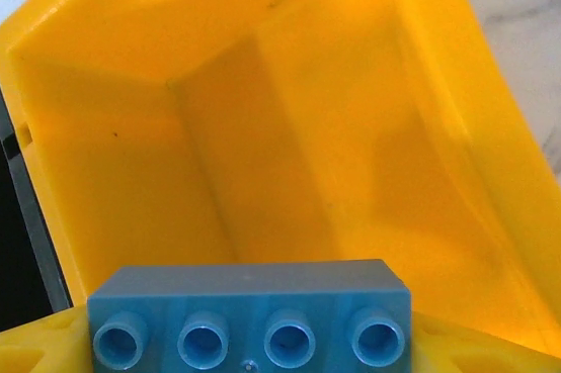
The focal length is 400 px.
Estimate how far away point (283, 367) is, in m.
0.08
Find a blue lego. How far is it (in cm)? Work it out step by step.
Location: (273, 340)
Edge pixels: (92, 338), (409, 338)
Size in pixels = 409 - 92 = 317 px
Physical size ≈ 6.1 cm
Distance from the camera = focal length × physical size / size in pixels = 400 × 6.1 / 317 = 7.7 cm
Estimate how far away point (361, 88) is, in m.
0.15
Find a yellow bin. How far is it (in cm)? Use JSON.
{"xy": [240, 97], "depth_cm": 16.9}
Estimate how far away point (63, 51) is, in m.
0.13
